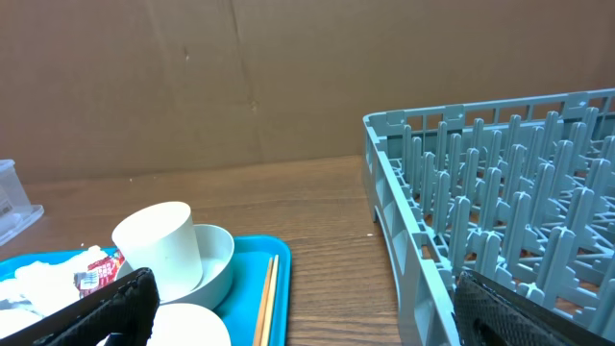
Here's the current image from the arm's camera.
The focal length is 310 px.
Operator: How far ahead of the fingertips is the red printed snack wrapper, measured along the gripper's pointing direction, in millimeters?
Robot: 201
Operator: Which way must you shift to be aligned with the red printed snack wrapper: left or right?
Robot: left
